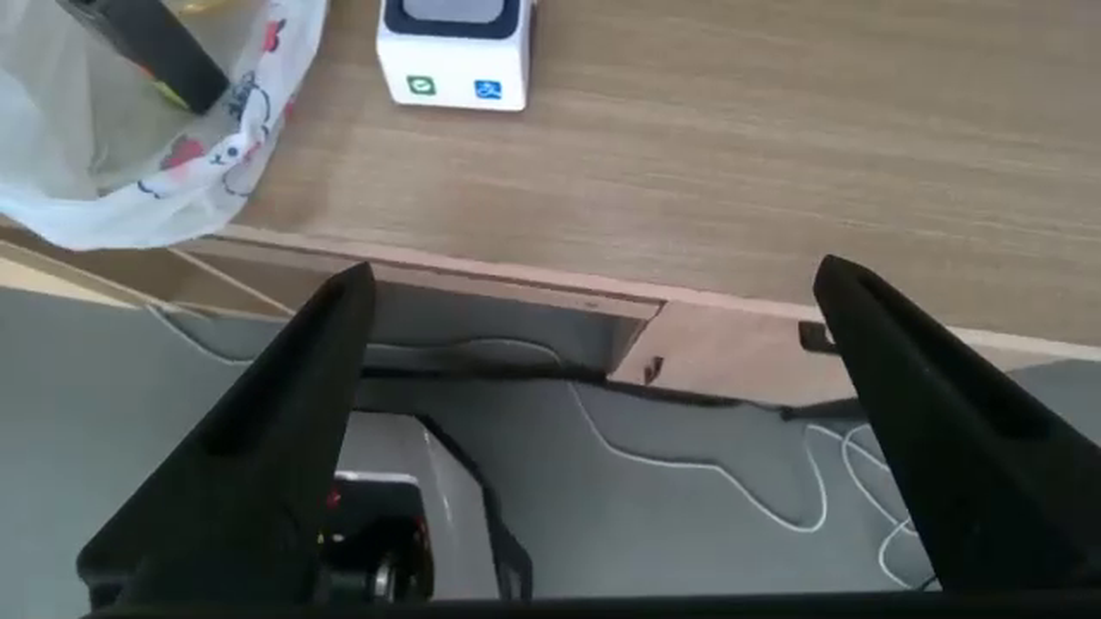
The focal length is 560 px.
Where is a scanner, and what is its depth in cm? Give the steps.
Pixel: (458, 50)
Edges: (377, 55), (528, 55)
Size in pixels = 528 - 377 = 151 px
Actual size: about 9.8 cm
Depth = focal length * actual size / size in pixels = 560 * 9.8 / 151 = 36.3 cm
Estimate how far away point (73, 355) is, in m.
1.064
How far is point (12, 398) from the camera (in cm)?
104.3
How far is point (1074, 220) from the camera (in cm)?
39.3
